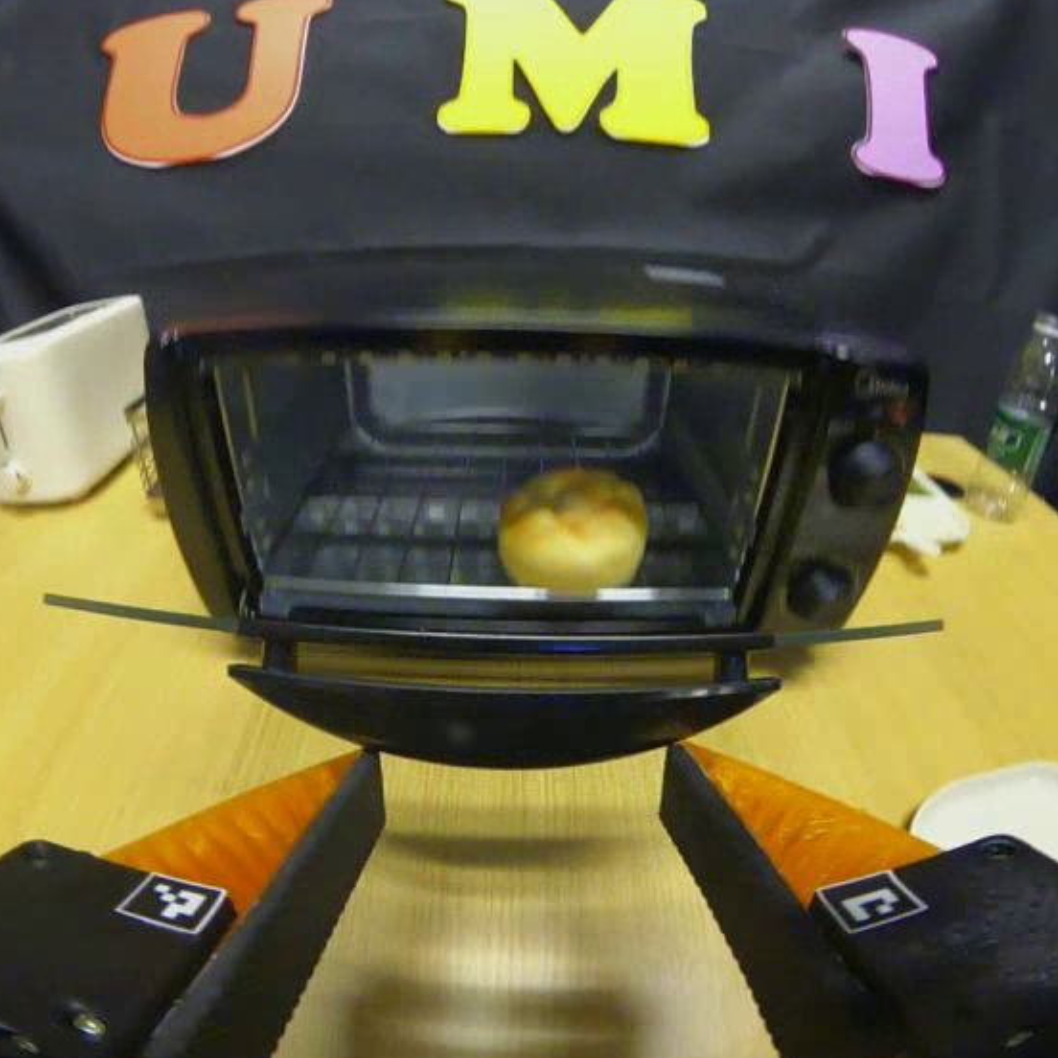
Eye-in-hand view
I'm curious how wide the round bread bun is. Around 66 mm.
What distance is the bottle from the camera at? Around 372 mm.
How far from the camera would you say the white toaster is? Around 356 mm.
